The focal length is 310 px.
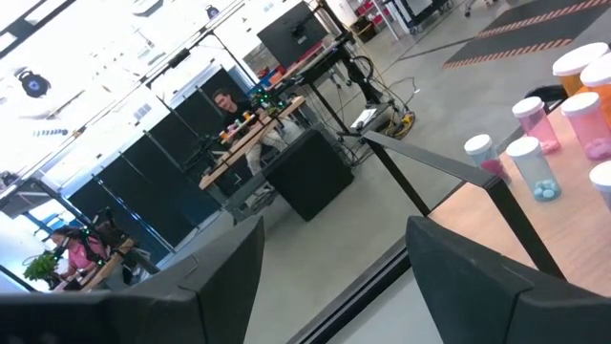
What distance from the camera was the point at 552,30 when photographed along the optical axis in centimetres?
213.5

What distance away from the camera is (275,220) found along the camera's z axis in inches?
113.45

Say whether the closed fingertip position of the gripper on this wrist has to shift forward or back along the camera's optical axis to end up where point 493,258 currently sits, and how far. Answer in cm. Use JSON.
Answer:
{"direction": "back", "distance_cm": 3.7}

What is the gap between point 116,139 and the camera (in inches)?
127.44

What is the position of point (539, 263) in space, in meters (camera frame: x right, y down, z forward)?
(0.140, 0.053, 0.185)

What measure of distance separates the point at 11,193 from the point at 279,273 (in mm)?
3016

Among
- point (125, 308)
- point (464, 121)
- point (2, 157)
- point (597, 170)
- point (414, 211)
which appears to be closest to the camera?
point (125, 308)

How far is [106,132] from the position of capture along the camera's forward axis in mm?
3211

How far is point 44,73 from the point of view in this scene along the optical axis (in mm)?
3071

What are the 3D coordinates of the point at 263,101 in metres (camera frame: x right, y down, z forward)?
(-0.404, -0.651, 2.758)

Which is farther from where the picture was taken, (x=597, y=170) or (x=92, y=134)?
(x=92, y=134)

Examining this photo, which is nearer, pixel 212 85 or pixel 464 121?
pixel 464 121

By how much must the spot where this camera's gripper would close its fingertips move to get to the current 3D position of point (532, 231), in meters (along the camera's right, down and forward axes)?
(0.119, 0.014, 0.066)

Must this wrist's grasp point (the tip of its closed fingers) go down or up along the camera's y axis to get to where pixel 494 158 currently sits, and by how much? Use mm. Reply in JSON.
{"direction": "up", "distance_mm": 37}

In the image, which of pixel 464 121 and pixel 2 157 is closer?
pixel 464 121

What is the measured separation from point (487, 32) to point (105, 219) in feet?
13.72

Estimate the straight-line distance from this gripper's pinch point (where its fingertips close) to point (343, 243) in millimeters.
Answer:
1894

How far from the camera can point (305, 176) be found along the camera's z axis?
2479 millimetres

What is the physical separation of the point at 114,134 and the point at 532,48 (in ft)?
12.44

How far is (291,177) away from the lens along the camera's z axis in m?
2.46

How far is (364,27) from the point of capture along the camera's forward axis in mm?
4110

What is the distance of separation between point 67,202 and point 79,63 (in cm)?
141.8

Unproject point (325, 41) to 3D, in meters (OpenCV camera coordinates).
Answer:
(0.155, -1.234, 2.858)

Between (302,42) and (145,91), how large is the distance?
172.1 centimetres

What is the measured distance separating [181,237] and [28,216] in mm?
1545

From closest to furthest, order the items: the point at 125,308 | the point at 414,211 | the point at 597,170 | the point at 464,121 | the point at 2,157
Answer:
the point at 125,308 < the point at 597,170 < the point at 414,211 < the point at 464,121 < the point at 2,157

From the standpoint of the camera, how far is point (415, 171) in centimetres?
207.8
